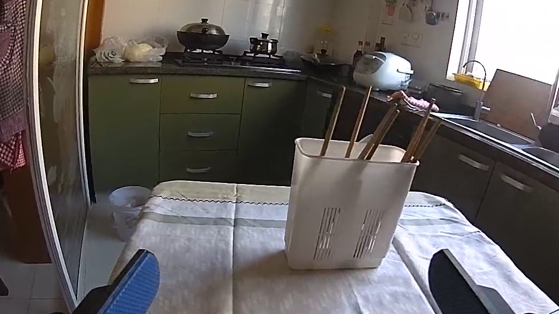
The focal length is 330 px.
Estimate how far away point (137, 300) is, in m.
0.09
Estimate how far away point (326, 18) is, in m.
2.44
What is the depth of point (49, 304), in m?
0.94
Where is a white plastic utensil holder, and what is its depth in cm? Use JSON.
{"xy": [349, 208], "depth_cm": 37.6}
